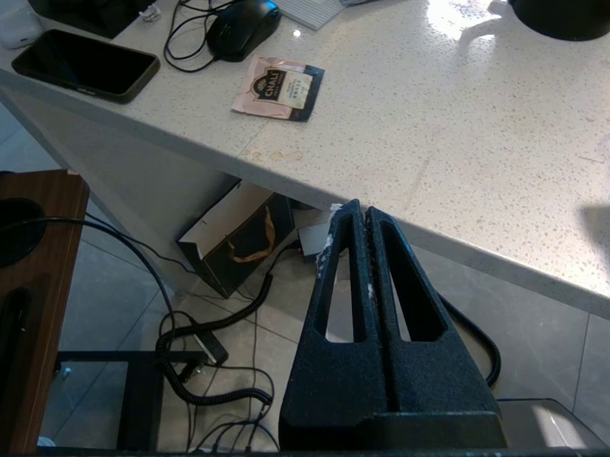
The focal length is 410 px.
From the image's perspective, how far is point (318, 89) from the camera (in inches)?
19.26

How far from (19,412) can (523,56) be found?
66.7 centimetres

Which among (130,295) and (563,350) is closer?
(563,350)

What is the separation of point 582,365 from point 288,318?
818 mm

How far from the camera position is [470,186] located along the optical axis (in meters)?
0.409

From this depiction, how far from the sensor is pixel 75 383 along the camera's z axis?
1.148 m

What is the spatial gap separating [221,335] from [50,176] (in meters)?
0.798

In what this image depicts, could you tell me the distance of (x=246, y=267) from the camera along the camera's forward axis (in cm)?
123.7

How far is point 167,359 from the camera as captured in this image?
1.084 metres

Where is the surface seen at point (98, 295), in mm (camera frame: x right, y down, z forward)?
(-626, 205, 1282)

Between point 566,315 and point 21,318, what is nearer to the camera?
point 21,318

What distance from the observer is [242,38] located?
515 mm

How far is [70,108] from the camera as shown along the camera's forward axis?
521 mm

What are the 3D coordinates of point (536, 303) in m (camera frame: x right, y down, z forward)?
(0.674, 0.217, 1.156)

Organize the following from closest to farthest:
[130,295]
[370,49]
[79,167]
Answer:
1. [370,49]
2. [79,167]
3. [130,295]

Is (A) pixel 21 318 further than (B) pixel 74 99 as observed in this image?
No

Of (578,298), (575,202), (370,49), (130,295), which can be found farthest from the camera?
(130,295)

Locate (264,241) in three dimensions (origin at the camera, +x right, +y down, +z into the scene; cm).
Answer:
(-11.9, 3.9, 122.9)

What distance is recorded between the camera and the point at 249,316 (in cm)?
123.0

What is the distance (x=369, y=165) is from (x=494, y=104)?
0.172 metres

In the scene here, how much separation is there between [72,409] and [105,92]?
3.223 ft

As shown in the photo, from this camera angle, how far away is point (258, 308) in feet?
4.079

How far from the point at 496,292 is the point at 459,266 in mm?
129
